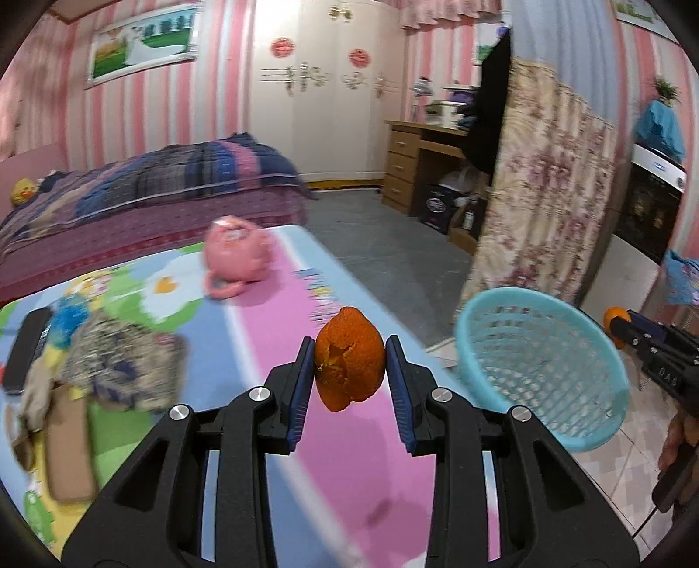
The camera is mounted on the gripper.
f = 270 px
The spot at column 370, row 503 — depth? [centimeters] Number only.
13
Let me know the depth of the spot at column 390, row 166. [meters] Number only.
2.10
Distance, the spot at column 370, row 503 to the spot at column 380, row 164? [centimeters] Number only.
290
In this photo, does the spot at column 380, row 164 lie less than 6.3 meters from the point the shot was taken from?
yes
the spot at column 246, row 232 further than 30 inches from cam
no
